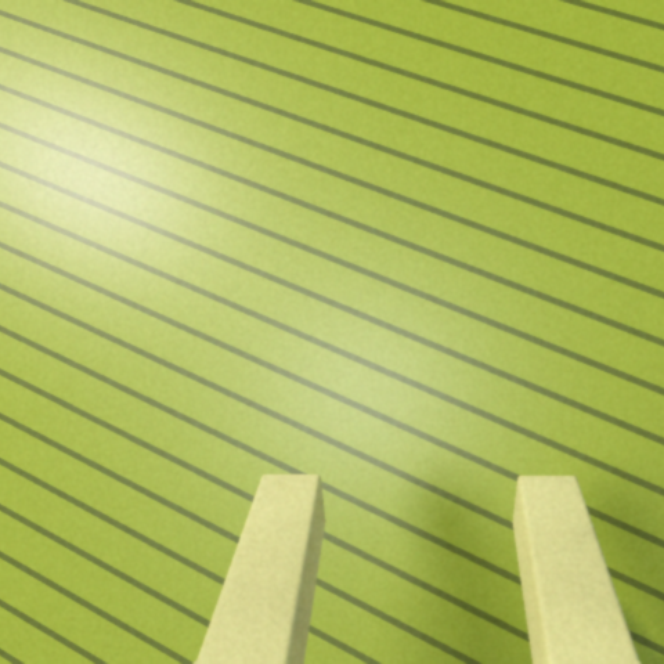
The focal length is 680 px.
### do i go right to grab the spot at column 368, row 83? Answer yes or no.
No

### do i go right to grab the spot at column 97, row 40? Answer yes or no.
No

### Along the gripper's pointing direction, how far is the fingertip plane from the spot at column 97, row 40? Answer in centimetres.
Looks like 14.4 centimetres.

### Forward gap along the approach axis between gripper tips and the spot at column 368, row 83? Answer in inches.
4.6 inches ahead.

